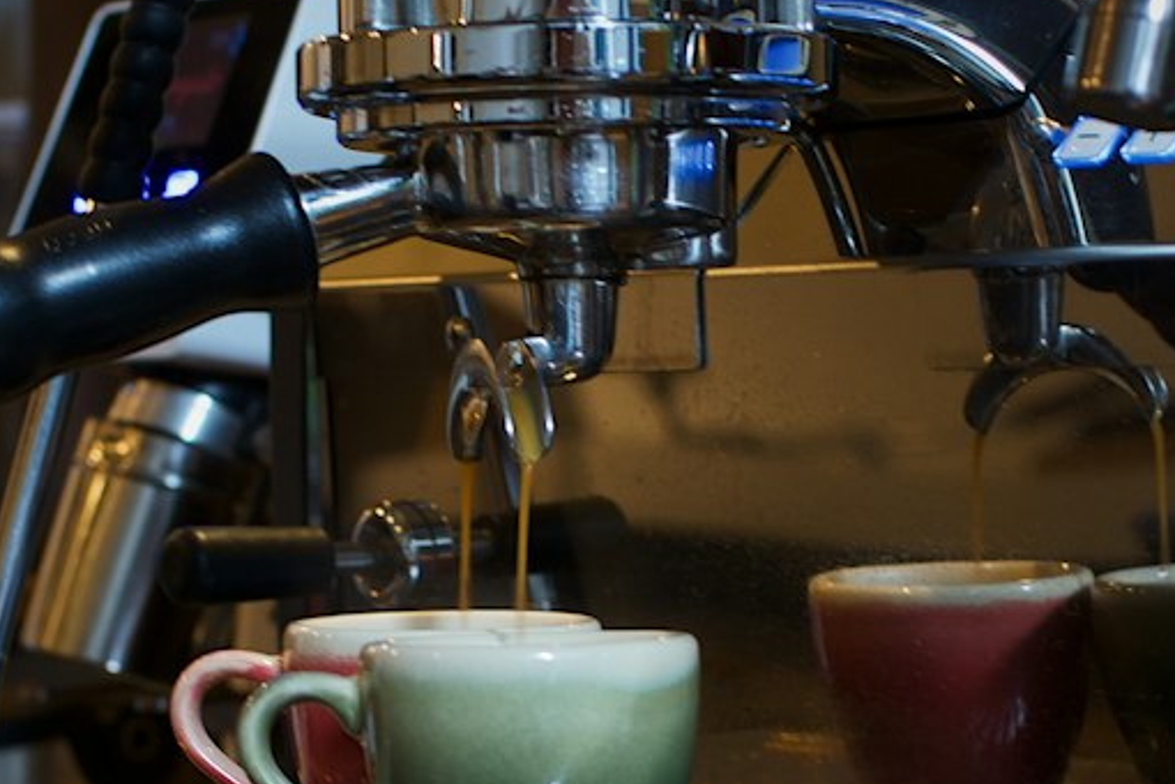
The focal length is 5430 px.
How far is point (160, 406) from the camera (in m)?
1.74
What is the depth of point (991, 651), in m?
1.34
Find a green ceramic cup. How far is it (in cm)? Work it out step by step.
Pixel: (505, 773)
Edges: (238, 757), (687, 780)
Size in pixels = √((687 − 238)² + (780 − 757)²) = 450 px
Actual size ≈ 10.5 cm
Depth = focal length × actual size / size in pixels = 5430 × 10.5 / 450 = 126.7 cm
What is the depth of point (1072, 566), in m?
1.35
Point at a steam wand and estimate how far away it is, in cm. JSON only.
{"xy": [107, 176], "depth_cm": 135.3}
